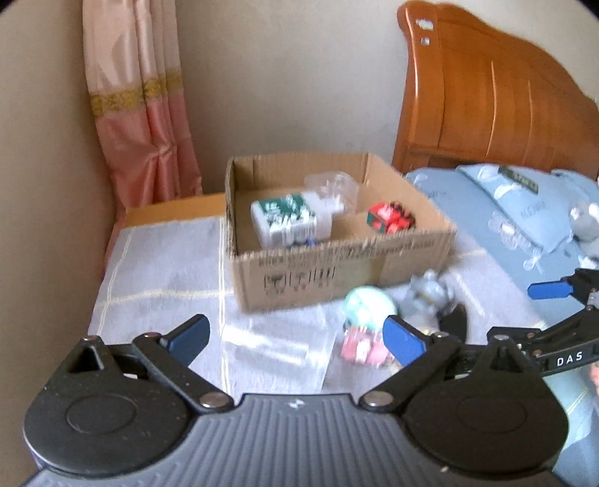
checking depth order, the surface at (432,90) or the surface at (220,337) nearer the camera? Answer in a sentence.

Between the surface at (432,90) and the surface at (220,337), the one closer to the camera is the surface at (220,337).

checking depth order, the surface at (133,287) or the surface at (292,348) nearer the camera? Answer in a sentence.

Between the surface at (133,287) and the surface at (292,348), the one closer to the camera is the surface at (292,348).

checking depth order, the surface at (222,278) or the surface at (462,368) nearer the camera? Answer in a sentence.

Between the surface at (222,278) and the surface at (462,368), the one closer to the camera is the surface at (462,368).

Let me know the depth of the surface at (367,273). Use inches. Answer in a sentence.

The surface at (367,273) lies at roughly 10.1 inches from the camera.

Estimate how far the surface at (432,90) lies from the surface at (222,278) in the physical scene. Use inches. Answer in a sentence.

The real-world distance between the surface at (222,278) and the surface at (432,90) is approximately 30.3 inches.

